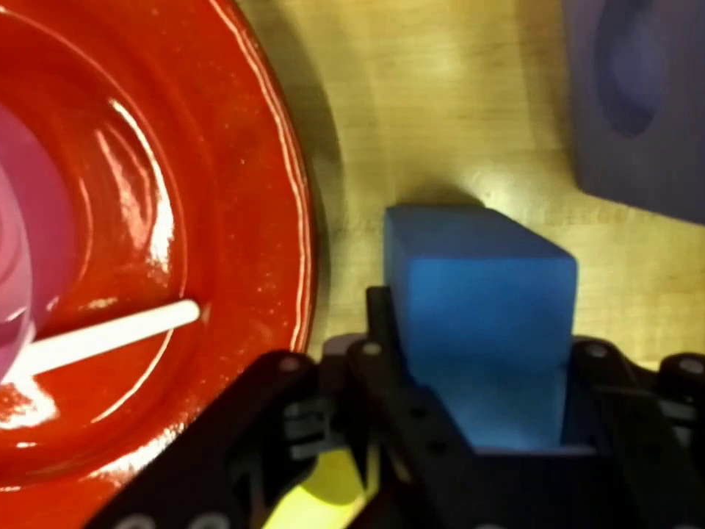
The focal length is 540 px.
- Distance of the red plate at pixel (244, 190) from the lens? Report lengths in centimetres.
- About 17.3 centimetres from the camera.
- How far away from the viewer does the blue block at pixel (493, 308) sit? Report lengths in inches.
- It's 4.7 inches away.
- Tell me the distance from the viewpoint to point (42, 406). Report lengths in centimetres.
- 20.9 centimetres from the camera.
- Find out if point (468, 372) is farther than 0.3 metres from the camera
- No.
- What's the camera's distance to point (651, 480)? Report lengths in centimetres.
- 7.8 centimetres, roughly.
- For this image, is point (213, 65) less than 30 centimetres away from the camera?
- Yes.
